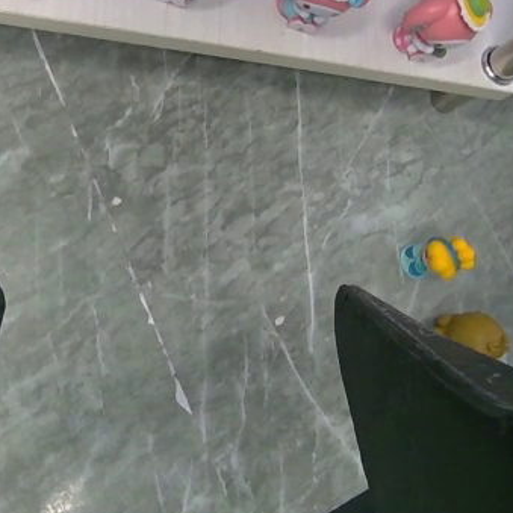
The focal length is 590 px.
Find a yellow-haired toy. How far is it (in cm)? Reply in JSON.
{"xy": [444, 258], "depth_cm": 41.1}
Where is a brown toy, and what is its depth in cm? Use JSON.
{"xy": [474, 330], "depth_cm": 41.0}
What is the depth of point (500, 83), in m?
0.43
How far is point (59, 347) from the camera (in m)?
0.39
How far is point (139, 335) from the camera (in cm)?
39.8
